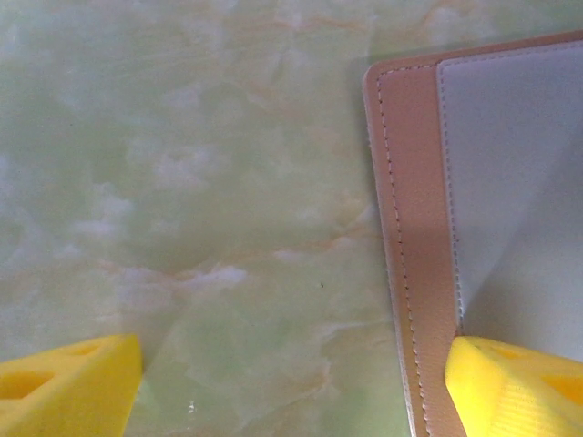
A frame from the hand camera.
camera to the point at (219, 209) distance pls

It's about 4 in away.

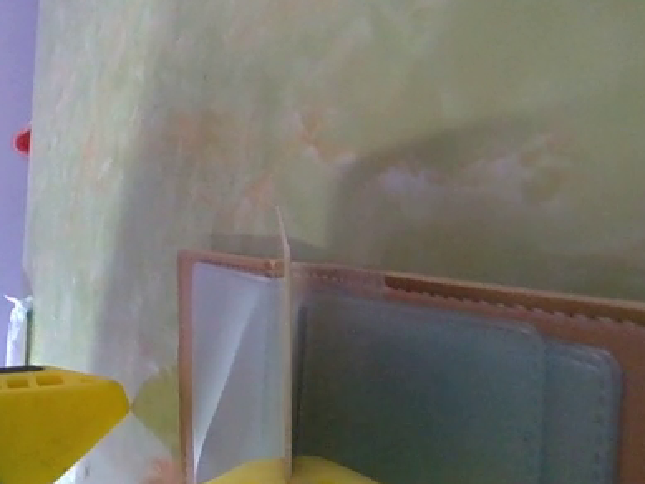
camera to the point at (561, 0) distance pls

It's about 4 in away.

